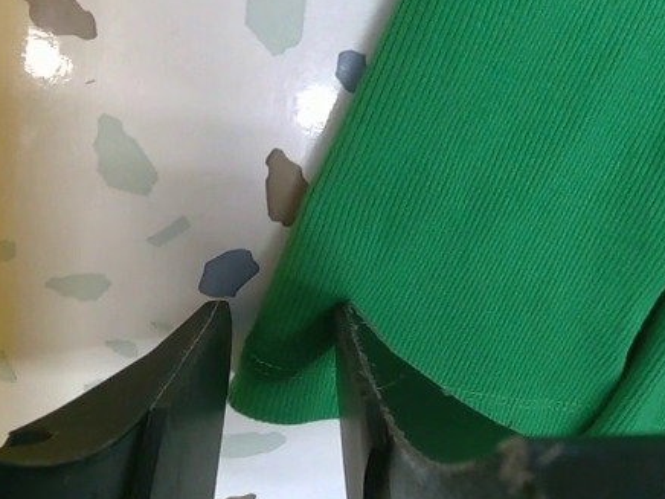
### Which is farther out, the spot at pixel (x=41, y=77) or the spot at pixel (x=151, y=295)? Answer in a sentence.
Of the spot at pixel (x=41, y=77) and the spot at pixel (x=151, y=295), the one farther from the camera is the spot at pixel (x=151, y=295).

### Camera-wise, the spot at pixel (x=548, y=37) or the spot at pixel (x=542, y=276), which is closer? Answer in a sentence.
Between the spot at pixel (x=548, y=37) and the spot at pixel (x=542, y=276), the one that comes first in depth is the spot at pixel (x=548, y=37).

### How far do you reckon the spot at pixel (x=542, y=276) is from the spot at pixel (x=333, y=133), in mm? Answer in a sentence.
The spot at pixel (x=333, y=133) lies at a distance from the spot at pixel (x=542, y=276) of about 71 mm.

### What depth would a depth sensor at the camera report for the spot at pixel (x=464, y=130), in mm? Answer in a sentence.
The camera is separated from the spot at pixel (x=464, y=130) by 137 mm.

### If you stretched a string from the spot at pixel (x=383, y=318) straight to the spot at pixel (x=41, y=77), how long would it be, in mm? Reply in plain English.
Straight-line distance, the spot at pixel (x=383, y=318) to the spot at pixel (x=41, y=77): 98 mm.

### Which one is deeper in the image, the spot at pixel (x=383, y=318) or the spot at pixel (x=333, y=133)? Answer in a sentence.
Comparing how far the spot at pixel (x=333, y=133) and the spot at pixel (x=383, y=318) are from the camera, the farther is the spot at pixel (x=383, y=318).

